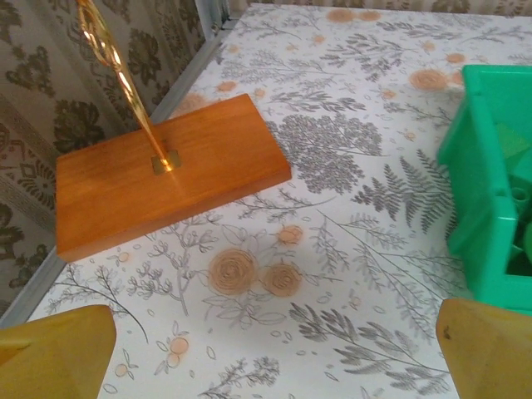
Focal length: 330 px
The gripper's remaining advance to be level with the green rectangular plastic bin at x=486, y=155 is 125 mm.
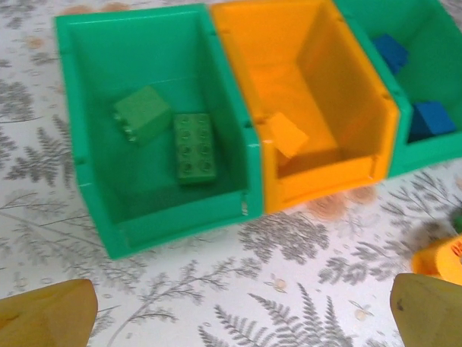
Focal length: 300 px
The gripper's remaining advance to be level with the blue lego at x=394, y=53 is 291 mm.
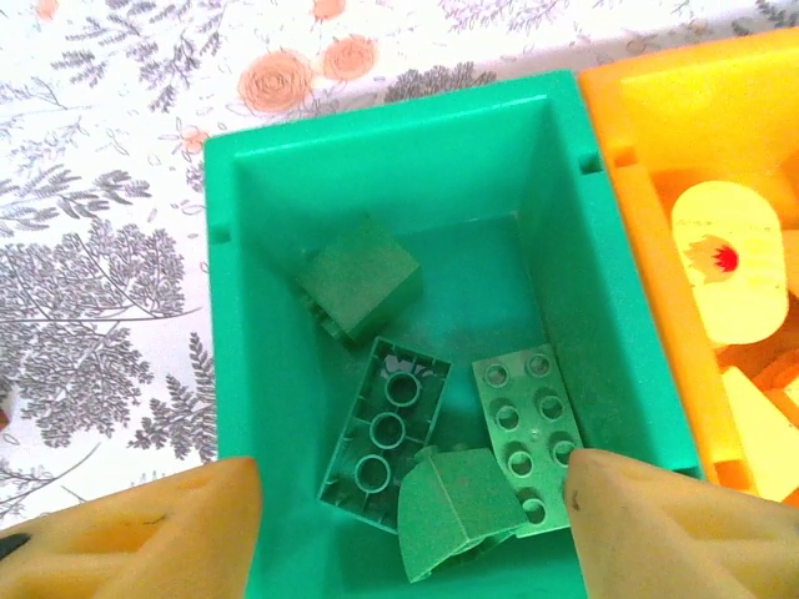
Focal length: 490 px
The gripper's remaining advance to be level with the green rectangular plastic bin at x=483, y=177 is 117 mm.
